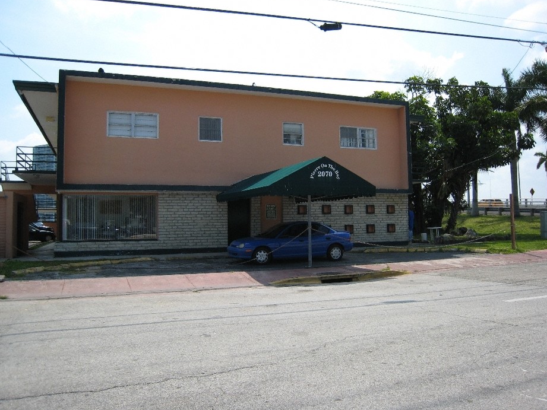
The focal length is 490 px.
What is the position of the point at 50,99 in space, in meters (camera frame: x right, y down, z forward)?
(-8.58, -4.07, 18.85)

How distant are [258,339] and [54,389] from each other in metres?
2.79

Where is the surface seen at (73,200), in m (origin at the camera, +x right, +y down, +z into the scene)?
(-7.44, -0.18, 18.19)

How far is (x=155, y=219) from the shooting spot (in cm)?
1886

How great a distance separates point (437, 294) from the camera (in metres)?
10.8

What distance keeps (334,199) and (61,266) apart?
1024 cm

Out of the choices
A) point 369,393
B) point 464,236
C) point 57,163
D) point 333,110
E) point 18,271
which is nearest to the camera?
point 369,393

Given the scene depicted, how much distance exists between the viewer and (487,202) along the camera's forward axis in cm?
6482

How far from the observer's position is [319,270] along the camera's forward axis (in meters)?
15.0

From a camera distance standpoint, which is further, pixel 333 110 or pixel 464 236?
pixel 464 236

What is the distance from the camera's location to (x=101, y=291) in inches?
467

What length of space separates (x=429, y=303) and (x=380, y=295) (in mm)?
1499

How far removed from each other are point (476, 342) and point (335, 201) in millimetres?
14979

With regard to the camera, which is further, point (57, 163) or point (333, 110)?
point (333, 110)

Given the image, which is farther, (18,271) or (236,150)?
(236,150)

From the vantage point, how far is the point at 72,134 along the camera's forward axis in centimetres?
1789

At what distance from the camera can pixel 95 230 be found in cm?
1828

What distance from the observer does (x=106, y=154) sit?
1820 centimetres

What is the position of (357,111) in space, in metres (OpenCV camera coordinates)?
(3.79, -4.25, 22.11)

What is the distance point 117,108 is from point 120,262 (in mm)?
5890

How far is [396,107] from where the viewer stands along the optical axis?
22.8 meters

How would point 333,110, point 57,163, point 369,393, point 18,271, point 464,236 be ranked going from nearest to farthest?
point 369,393
point 18,271
point 57,163
point 333,110
point 464,236

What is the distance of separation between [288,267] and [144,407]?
1162cm
